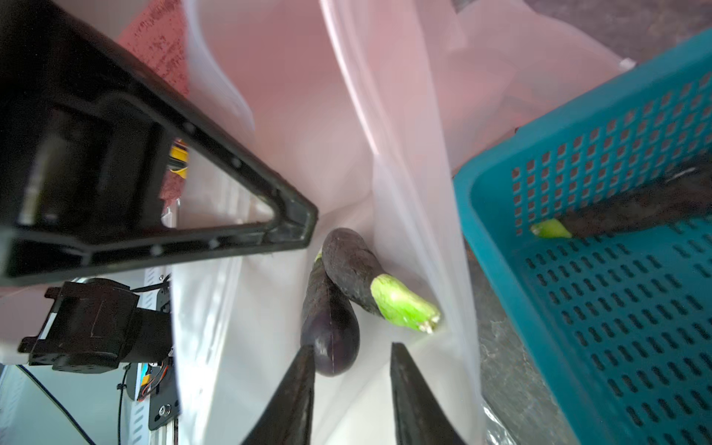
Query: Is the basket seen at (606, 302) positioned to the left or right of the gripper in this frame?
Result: Right.
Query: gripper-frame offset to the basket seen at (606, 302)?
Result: Right: 19.6 cm, down: 5.3 cm, forward: 8.5 cm.
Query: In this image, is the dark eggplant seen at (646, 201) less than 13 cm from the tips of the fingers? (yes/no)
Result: No.
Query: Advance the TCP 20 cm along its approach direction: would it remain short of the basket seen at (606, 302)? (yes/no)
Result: No.
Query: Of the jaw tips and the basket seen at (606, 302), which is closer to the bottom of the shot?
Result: The jaw tips.
